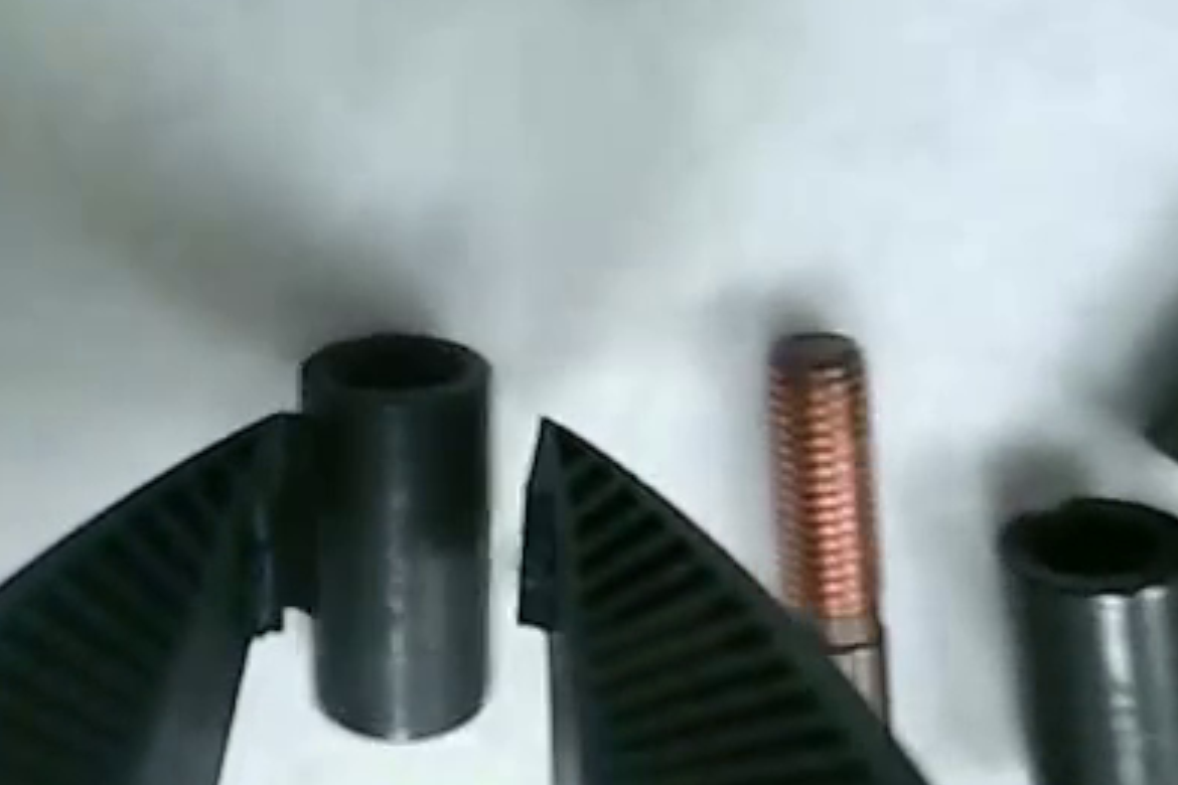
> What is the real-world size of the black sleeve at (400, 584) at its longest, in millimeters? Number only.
39
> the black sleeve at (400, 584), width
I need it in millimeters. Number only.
16
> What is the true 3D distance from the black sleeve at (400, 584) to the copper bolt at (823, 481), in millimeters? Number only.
44
